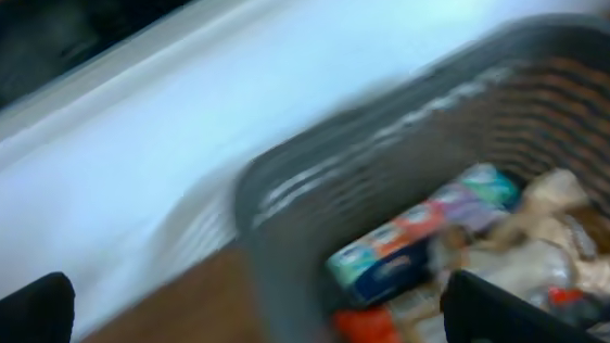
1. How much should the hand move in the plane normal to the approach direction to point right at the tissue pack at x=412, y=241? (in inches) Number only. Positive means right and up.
+7.5, -9.0
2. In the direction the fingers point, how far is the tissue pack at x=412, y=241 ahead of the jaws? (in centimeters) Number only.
31.3
